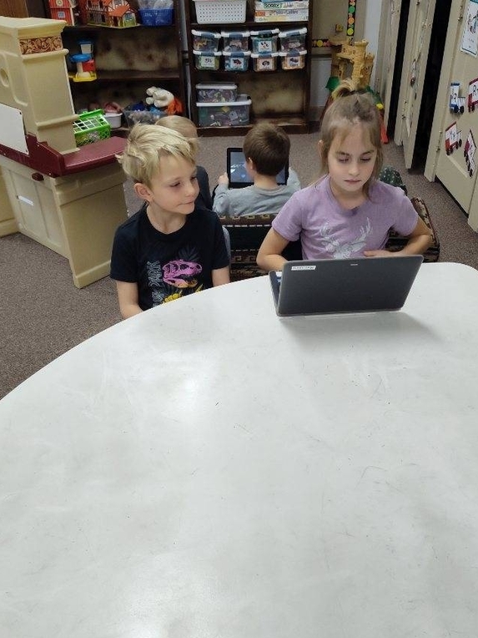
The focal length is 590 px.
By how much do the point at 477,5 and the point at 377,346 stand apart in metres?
2.71

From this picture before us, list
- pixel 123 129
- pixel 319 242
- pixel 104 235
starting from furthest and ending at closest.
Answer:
pixel 123 129 → pixel 104 235 → pixel 319 242

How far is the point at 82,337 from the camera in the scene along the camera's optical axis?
2.36 m

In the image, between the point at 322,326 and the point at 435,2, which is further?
the point at 435,2

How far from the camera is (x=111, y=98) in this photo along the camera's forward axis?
15.3ft

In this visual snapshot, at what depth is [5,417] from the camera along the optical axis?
0.97 metres

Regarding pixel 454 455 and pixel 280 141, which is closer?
pixel 454 455

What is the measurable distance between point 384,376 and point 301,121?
3990mm

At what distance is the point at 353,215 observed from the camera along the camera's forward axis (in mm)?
1585

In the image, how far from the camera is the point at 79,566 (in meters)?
0.74

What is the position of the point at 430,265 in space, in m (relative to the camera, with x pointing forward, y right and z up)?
(1.39, 0.45, 0.13)

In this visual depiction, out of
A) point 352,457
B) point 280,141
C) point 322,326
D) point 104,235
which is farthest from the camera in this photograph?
point 104,235

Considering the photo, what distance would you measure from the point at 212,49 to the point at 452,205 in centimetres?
213

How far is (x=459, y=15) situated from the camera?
3.27m

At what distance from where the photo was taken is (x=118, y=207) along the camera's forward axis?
9.10 ft

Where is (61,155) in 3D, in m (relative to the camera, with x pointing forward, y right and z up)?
(2.42, -0.71, 0.65)

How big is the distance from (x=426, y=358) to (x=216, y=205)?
4.41 ft

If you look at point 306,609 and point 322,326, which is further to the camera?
point 322,326

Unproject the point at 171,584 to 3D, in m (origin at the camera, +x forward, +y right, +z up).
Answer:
(0.72, -0.08, -0.33)

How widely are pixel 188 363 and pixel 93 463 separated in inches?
10.4

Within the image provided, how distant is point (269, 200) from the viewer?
222 centimetres

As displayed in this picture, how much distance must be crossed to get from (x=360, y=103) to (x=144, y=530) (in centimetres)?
113

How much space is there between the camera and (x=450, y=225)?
10.6 ft
